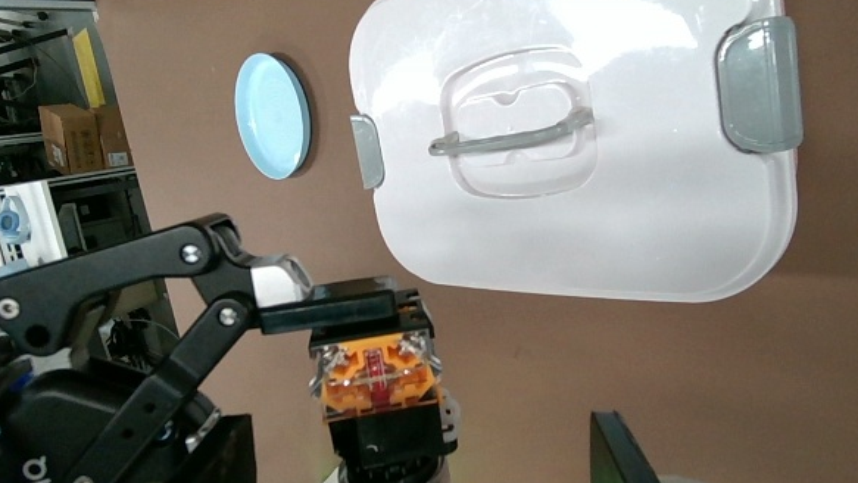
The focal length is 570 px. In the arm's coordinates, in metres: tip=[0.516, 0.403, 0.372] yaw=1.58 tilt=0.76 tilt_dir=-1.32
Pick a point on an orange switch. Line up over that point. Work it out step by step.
Orange switch: at (373, 389)
Going straight down, the gripper lands at: (422, 423)
Error right in the image: about -0.006 m
Error up in the image: about 0.014 m
Image right, in the arm's axes = (cos(yaw), sin(yaw)) = (cos(1.58), sin(1.58)) = (-0.009, 1.000)
Image up, in the arm's axes = (-sin(yaw), cos(yaw)) = (-1.000, -0.009)
Move = error right * image right + error up * image up = -0.006 * (-0.009, 1.000) + 0.014 * (-1.000, -0.009) = (-0.014, -0.006) m
New position = tip + move = (0.516, 0.403) + (-0.014, -0.006) = (0.502, 0.397) m
Length of the move = sqrt((-0.014)^2 + (-0.006)^2) = 0.015 m
Lined up to begin with (within 0.02 m)? 0.015 < 0.02, so yes
